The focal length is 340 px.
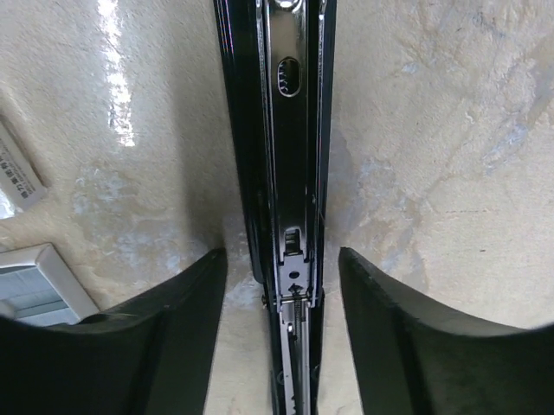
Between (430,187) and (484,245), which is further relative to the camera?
(484,245)

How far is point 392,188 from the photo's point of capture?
0.473ft

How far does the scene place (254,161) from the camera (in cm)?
11.2

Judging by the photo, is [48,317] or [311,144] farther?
[48,317]

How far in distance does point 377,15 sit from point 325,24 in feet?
0.083

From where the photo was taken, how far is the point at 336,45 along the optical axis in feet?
0.361

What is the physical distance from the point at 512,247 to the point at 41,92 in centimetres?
21.4

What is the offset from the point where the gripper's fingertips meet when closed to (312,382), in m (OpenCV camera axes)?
(0.016, 0.071, 0.028)

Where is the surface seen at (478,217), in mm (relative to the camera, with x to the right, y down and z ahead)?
(92, 2, 160)

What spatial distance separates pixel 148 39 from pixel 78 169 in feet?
0.172

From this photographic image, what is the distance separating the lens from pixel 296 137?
0.338 feet

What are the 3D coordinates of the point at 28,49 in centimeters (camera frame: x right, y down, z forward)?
(-7.5, -4.8, 9.9)

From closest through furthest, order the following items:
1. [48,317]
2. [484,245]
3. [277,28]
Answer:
[277,28] → [48,317] → [484,245]

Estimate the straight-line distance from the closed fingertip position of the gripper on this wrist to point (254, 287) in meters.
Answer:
0.027

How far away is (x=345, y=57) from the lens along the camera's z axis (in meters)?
0.112

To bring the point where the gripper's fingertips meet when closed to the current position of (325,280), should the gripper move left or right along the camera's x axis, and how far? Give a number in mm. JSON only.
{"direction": "right", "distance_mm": 22}

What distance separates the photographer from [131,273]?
149 millimetres

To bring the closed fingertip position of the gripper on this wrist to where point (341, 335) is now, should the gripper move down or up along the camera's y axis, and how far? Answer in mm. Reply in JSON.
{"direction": "down", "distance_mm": 53}

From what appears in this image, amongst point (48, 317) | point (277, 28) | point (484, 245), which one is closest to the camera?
point (277, 28)

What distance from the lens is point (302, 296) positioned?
0.136 meters

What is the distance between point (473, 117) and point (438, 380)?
0.359ft

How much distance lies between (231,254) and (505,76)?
128 mm

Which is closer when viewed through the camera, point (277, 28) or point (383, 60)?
point (277, 28)

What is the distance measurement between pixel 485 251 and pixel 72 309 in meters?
0.196

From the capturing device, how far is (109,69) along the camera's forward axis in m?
0.105

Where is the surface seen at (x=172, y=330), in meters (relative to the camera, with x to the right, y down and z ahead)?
(-0.026, 0.028, 0.081)

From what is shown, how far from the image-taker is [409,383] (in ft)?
0.217
